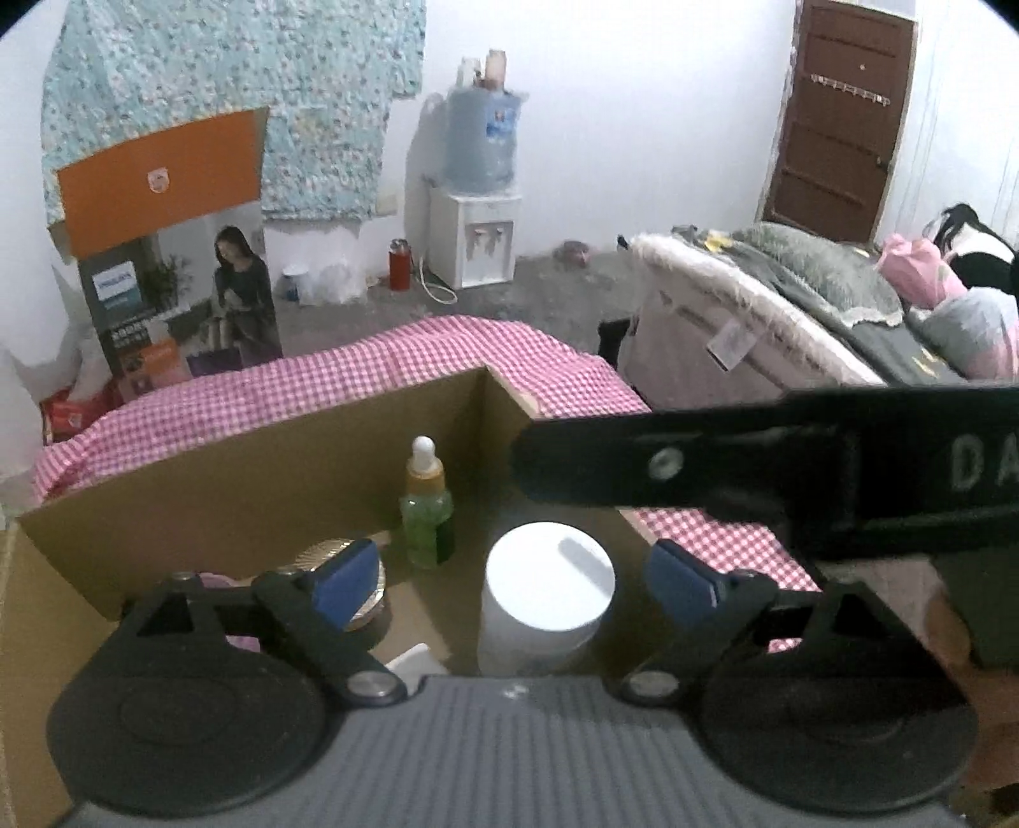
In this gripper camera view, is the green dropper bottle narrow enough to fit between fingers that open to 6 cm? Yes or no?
yes
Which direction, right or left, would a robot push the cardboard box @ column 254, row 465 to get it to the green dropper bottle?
right
